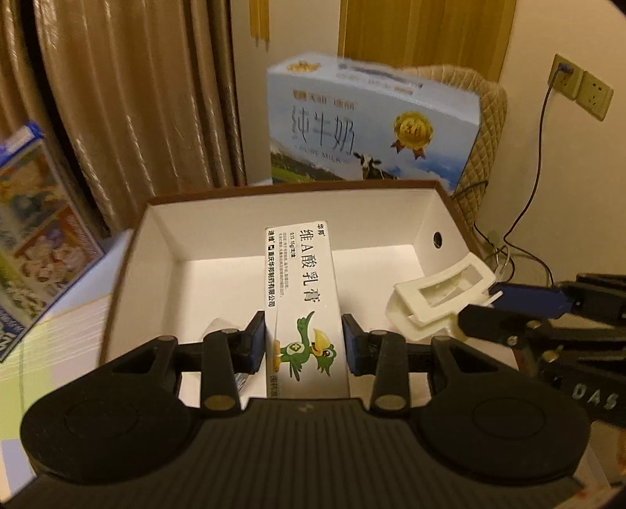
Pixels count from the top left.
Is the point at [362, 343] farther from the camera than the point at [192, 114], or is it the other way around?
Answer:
the point at [192, 114]
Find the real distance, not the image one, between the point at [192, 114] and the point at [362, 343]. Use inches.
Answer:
48.9 in
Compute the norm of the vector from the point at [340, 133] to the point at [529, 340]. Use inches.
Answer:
12.7 in
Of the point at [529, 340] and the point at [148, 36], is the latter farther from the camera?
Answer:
yep
